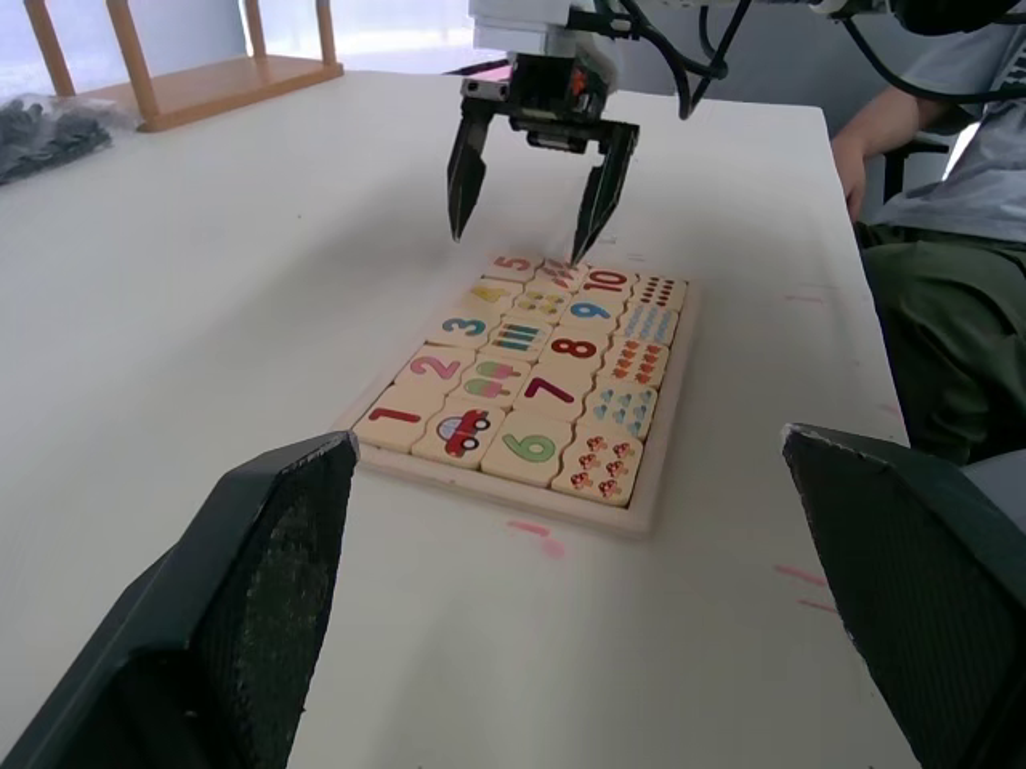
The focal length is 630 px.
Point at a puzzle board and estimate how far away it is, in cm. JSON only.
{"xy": [533, 399], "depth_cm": 26.7}
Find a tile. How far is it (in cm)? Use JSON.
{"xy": [525, 452], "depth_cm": 23.9}
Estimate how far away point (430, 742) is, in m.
0.156
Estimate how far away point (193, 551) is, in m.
0.061
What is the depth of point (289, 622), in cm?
7.1
